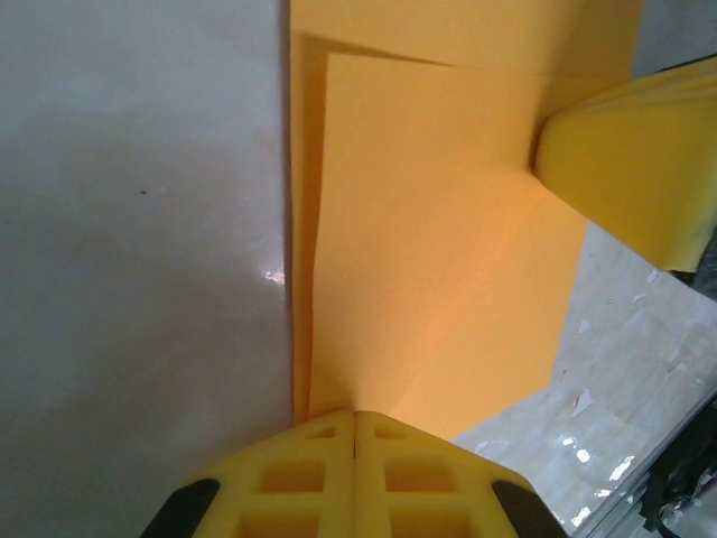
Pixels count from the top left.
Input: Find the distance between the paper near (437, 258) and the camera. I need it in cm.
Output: 9.6 centimetres
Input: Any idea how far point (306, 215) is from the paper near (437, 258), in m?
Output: 0.035 metres
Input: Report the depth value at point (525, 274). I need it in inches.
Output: 4.7 inches
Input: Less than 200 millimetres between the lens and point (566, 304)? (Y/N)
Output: Y
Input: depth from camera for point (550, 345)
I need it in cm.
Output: 14.2 centimetres
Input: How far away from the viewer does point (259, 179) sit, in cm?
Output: 6.8 centimetres
